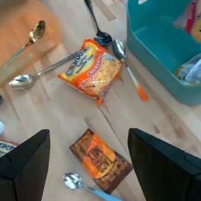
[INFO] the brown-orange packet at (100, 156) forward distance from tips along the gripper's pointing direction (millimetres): 243
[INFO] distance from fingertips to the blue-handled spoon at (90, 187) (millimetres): 322
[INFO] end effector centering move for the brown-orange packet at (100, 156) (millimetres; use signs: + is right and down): [42, 183]
